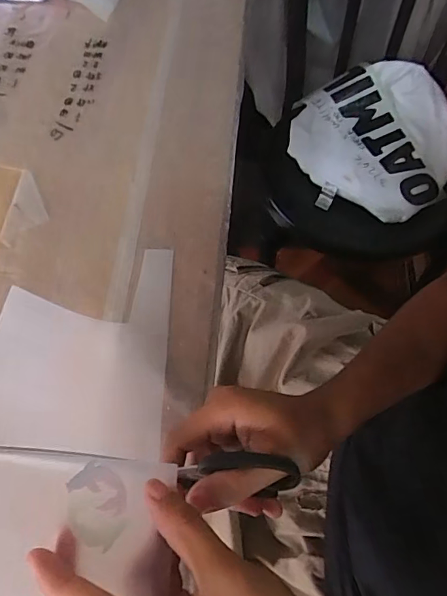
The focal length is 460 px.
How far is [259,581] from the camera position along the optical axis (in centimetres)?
22.4

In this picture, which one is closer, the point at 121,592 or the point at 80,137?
the point at 121,592

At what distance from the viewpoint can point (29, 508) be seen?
0.786 feet

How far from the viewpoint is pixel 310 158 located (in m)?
0.847

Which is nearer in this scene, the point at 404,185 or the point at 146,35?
the point at 146,35

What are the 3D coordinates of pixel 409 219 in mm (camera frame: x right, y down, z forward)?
(331, -140, 820)

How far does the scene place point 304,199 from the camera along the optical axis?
862mm

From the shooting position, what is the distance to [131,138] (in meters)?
0.449

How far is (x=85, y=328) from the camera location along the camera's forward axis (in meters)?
0.347

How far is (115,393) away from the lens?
0.322 meters

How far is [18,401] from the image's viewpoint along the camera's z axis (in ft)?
0.937

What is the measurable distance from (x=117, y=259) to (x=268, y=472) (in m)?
0.219

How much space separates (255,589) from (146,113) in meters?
0.424

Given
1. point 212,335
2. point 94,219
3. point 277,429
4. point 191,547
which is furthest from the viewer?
point 94,219

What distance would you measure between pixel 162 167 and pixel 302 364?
310 millimetres

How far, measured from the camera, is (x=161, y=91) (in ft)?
1.563

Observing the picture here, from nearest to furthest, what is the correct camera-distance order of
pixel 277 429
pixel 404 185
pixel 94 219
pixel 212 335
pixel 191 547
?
pixel 191 547 < pixel 277 429 < pixel 212 335 < pixel 94 219 < pixel 404 185

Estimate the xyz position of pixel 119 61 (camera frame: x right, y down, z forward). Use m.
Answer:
(-0.115, -0.260, 0.499)

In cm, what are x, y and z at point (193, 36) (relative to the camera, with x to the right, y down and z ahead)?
(-3.4, -29.6, 51.8)

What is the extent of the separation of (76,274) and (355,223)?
0.580 metres

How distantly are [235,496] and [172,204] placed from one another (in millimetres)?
253

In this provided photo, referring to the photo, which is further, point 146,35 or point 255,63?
point 255,63
